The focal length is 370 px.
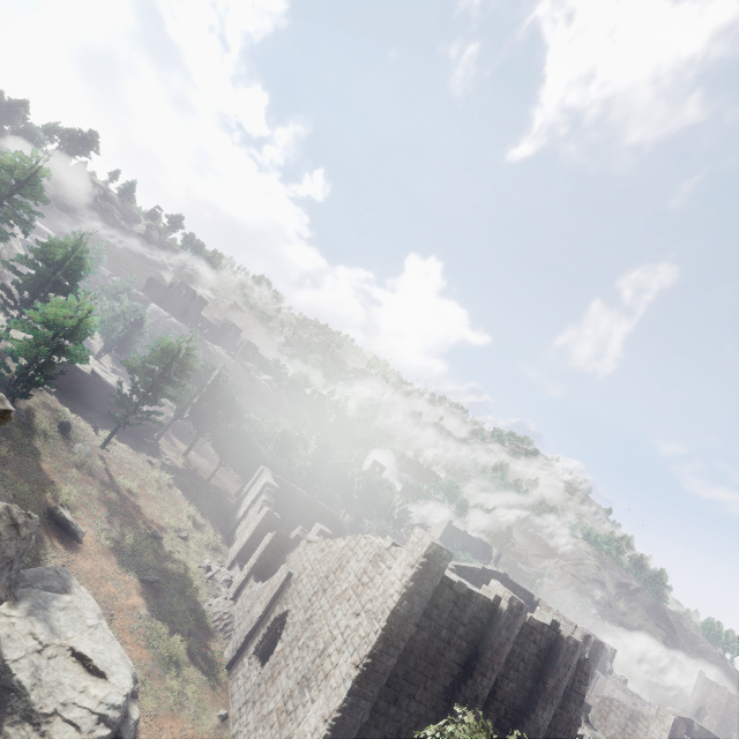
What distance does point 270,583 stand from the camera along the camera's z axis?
73.9 ft

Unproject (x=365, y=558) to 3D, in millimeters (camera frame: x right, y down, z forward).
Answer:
(-192, 8949, 17516)

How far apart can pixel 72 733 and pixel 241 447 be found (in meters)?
37.3

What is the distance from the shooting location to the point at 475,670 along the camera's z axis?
1524cm

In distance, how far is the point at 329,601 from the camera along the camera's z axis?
17.8 meters

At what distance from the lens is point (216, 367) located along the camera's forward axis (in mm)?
47656

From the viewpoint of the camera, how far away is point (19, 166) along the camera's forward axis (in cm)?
3469

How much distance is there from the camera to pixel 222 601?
2505cm

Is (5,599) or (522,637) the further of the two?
(522,637)

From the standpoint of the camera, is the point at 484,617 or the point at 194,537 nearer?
the point at 484,617

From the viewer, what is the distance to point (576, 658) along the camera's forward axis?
1736 cm

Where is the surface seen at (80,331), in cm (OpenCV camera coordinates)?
(-1665, -216, 2127)

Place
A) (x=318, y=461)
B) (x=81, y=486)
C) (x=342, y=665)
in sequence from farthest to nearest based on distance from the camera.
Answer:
(x=318, y=461) > (x=81, y=486) > (x=342, y=665)

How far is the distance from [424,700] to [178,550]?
20284 mm

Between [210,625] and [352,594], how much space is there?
1218cm

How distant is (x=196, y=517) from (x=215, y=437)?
1489 cm

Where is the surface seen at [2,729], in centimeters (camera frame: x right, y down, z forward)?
(-1027, 1008, 1035)

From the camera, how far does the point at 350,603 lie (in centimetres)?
1644

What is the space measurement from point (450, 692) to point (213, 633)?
49.3ft

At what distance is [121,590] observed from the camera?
20.0m

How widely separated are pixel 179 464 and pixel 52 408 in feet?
58.1

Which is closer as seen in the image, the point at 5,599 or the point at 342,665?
the point at 5,599

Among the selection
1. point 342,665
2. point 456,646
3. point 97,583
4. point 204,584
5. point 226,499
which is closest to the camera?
point 342,665
